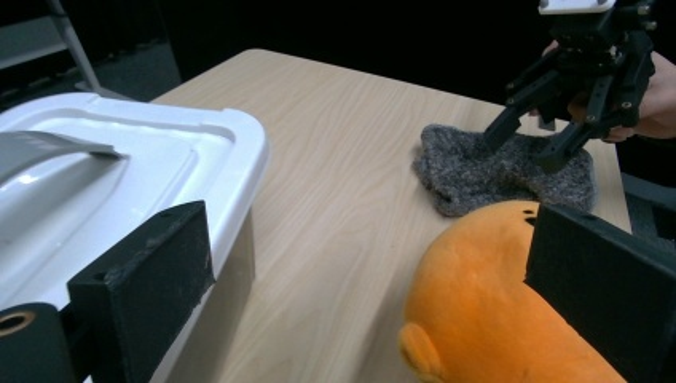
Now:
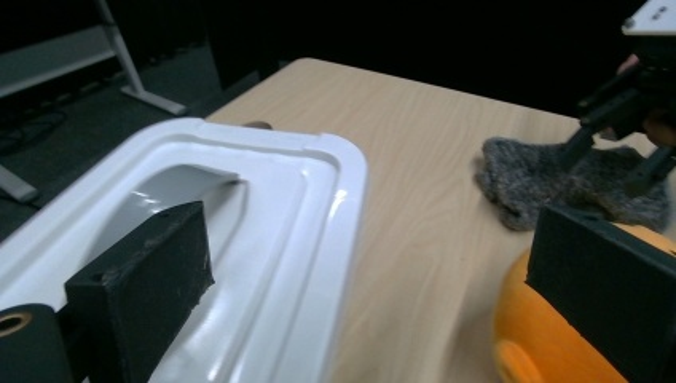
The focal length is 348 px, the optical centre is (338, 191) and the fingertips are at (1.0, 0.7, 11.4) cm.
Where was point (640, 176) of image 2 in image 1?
[552, 150]
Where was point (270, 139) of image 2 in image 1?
[168, 115]
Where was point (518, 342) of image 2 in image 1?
[422, 324]
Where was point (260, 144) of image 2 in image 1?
[156, 119]
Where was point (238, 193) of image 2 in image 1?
[118, 168]
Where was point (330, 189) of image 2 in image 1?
[221, 163]
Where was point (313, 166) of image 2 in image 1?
[210, 142]
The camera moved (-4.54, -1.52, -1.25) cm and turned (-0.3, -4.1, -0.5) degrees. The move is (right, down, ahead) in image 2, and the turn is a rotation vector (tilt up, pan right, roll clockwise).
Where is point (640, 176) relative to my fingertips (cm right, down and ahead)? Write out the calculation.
Match in image 1: (552, 150)
Lens distortion: small
With the camera's turn undone = (552, 150) rotated by (0.3, 4.1, 0.5) degrees = (589, 148)
Parallax in x = 589 - 640 = -51 px
Pixels from centre = 589 - 338 = 251 px
Depth = (focal length * move right - pixels from centre * move ahead) / parallax = (348 * (-4.54) - 251 * (-1.25)) / (-51) = (-1579.92 - (-313.75)) / (-51) = -1266.17 / (-51) = 24.8 cm
Right of the camera: about 21.8 cm
Down from the camera: about -1.1 cm
From the fingertips = (right, down, depth) - fingertips = (21.8, -1.1, 24.8) - (1.0, 0.7, 11.4) = (20.8, -1.8, 13.4) cm
Between the fingers? no
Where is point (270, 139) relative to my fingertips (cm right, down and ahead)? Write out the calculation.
Match in image 1: (168, 115)
Lens distortion: small
With the camera's turn undone = (168, 115) rotated by (0.3, 4.1, 0.5) degrees = (198, 114)
Parallax in x = 198 - 270 = -72 px
Pixels from centre = 198 - 338 = -140 px
Depth = (focal length * move right - pixels from centre * move ahead) / parallax = (348 * (-4.54) - (-140) * (-1.25)) / (-72) = (-1579.92 - 175) / (-72) = -1754.92 / (-72) = 24.4 cm
Right of the camera = (x - centre x) * depth / focal length = (270 - 338) * 24.4 / 348 = -4.8 cm
Down from the camera = (y - centre y) * depth / focal length = (139 - 191) * 24.4 / 348 = -3.6 cm
From the fingertips = (right, down, depth) - fingertips = (-4.8, -3.6, 24.4) - (1.0, 0.7, 11.4) = (-5.8, -4.3, 13.0) cm
Between the fingers? no
